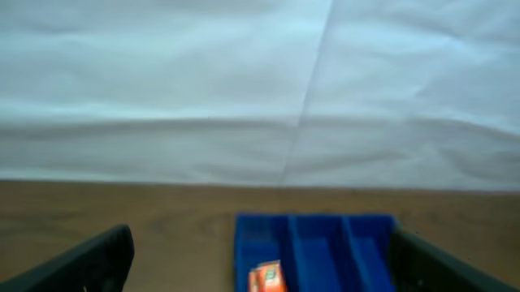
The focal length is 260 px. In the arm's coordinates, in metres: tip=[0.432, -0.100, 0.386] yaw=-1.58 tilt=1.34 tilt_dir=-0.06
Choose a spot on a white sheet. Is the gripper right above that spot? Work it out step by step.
White sheet: pixel (266, 92)
Spot straight below the gripper: below the picture
Offset right in the picture: about 0.020 m
Offset up in the picture: about 0.333 m
Picture right, in the arm's axes = (cos(yaw), sin(yaw)) = (cos(-1.58), sin(-1.58)) = (-0.009, -1.000)
Picture up, in the arm's axes = (-sin(yaw), cos(yaw)) = (1.000, -0.009)
Move = offset right * picture right + offset up * picture up = 0.020 * (-0.009, -1.000) + 0.333 * (1.000, -0.009) = (0.333, -0.023) m
Goal = tip + move = (0.432, -0.100) + (0.333, -0.023) = (0.765, -0.123) m
Length of the move = sqrt(0.333^2 + (-0.023)^2) = 0.334 m
Lined up (within 0.02 m)? 0.334 >= 0.02, so no
